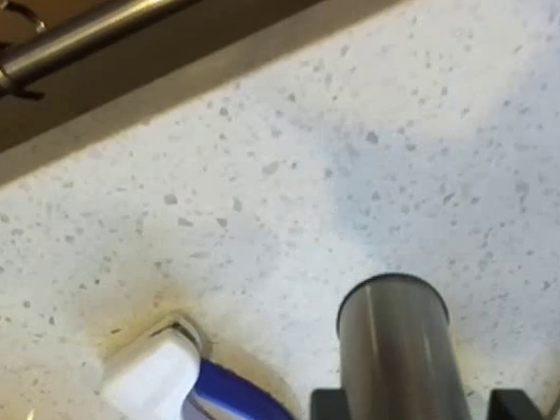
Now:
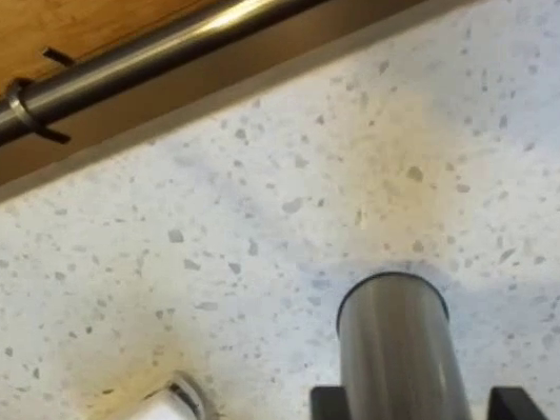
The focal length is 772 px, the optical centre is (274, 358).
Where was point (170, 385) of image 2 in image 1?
[172, 324]
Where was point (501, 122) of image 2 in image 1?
[442, 92]
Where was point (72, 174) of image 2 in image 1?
[76, 152]
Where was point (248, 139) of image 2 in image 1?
[231, 116]
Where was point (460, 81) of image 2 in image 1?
[408, 61]
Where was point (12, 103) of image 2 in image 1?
out of view
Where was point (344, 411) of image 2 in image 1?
on the gripper
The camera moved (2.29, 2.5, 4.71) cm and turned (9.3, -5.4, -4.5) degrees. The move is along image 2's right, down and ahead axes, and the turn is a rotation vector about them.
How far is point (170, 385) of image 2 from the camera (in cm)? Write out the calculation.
Same point in image 1: (172, 324)
Lens distortion: small
With the camera's turn undone = (172, 324) rotated by (-9.3, 5.4, 4.5) degrees = (243, 444)
Disparity in x = 243 − 170 = 73 px
Pixels from centre = 243 − 274 = -31 px
Depth = (focal length × move right − pixels from centre × move ahead) / disparity = (772 × 2.29 − (-31) × 4.71) / 73 = (1767.88 − (-146.01)) / 73 = 1913.89 / 73 = 26.2 cm
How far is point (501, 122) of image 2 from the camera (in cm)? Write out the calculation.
Same point in image 1: (442, 92)
Lens distortion: small
With the camera's turn undone = (442, 92) rotated by (-9.3, 5.4, 4.5) degrees = (527, 237)
Disparity in y = 237 − 122 = 115 px
Pixels from centre = 237 − 358 = -121 px
Depth = (focal length × move down − pixels from centre × move ahead) / disparity = (772 × 2.5 − (-121) × 4.71) / 115 = (1930 − (-569.91)) / 115 = 2499.91 / 115 = 21.7 cm
